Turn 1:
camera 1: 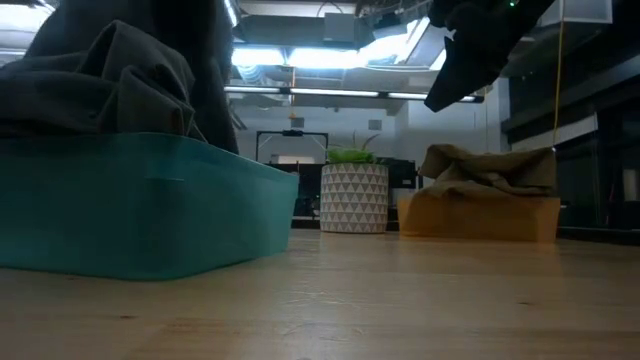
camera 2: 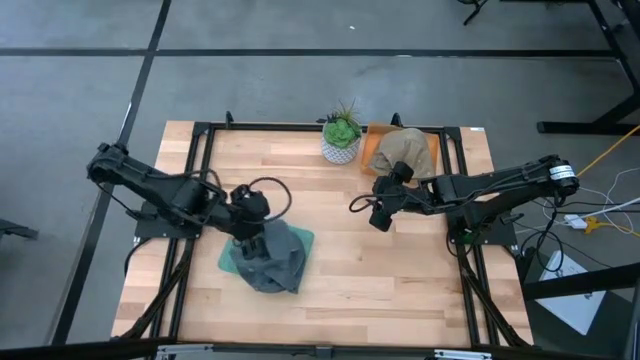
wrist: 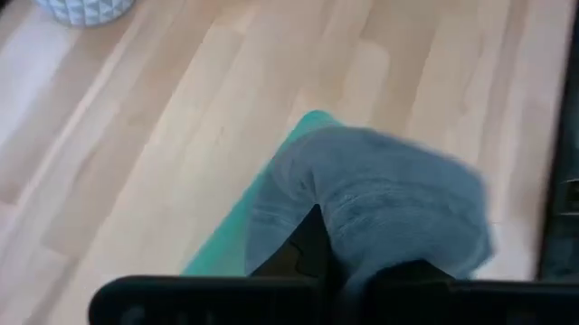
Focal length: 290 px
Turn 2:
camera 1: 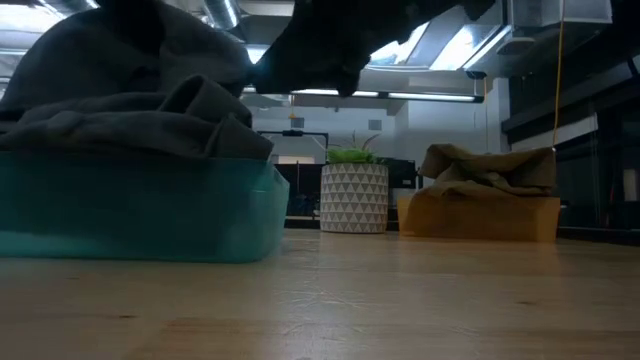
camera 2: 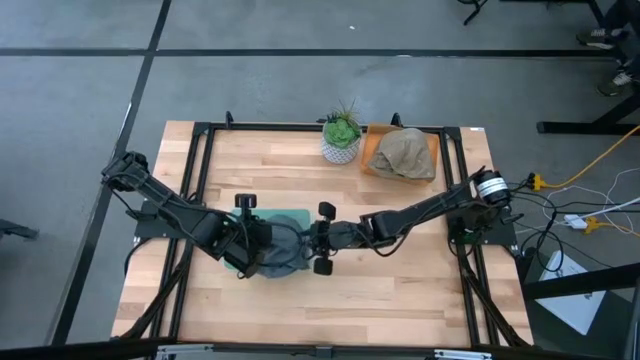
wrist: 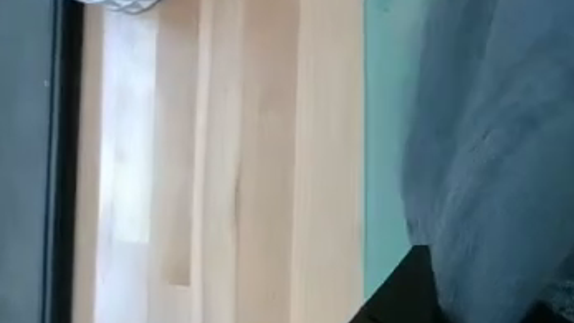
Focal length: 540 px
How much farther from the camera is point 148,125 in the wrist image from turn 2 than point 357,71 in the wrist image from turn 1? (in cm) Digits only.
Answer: 7.3
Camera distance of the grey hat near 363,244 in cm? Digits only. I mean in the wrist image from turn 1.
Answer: 7.1
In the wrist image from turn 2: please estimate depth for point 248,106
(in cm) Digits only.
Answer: 39.3
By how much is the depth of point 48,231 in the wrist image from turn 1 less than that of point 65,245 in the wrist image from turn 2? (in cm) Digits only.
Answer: 21.0
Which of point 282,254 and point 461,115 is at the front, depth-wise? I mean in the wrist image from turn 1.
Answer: point 282,254
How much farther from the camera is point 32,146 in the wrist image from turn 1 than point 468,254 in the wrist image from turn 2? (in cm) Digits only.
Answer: 24.6
